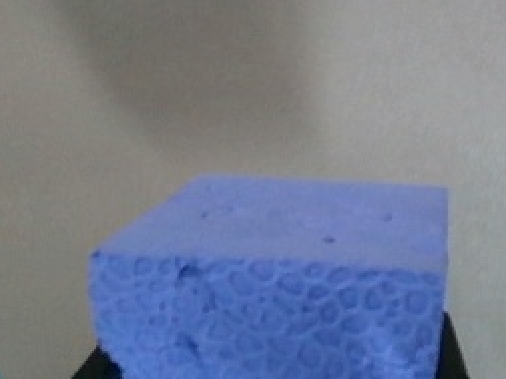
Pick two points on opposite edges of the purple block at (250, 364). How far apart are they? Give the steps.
Actual size ≈ 5.2 cm
Endpoints: (123, 364), (434, 364)
Size in the image = 434 - 123 = 311 px
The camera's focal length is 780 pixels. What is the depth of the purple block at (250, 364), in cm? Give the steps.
Distance = focal length * actual size / size in the image = 780 * 5.2 / 311 = 13.0 cm
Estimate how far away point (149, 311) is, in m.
0.128
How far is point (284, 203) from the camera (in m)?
0.159
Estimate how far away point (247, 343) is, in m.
0.126
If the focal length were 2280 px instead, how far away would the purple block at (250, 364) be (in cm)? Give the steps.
Distance = focal length * actual size / size in the image = 2280 * 5.2 / 311 = 38.1 cm
